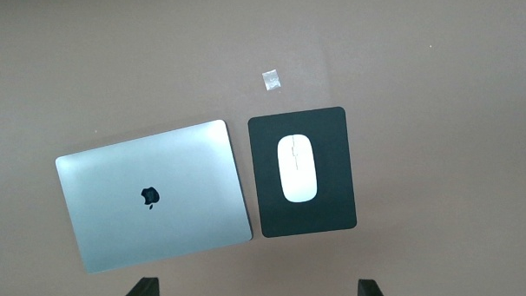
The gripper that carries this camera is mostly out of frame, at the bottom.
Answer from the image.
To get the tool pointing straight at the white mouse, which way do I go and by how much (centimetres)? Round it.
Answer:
right: 4 centimeters, then up: 3 centimeters
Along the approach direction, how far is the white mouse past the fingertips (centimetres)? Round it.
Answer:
41 centimeters
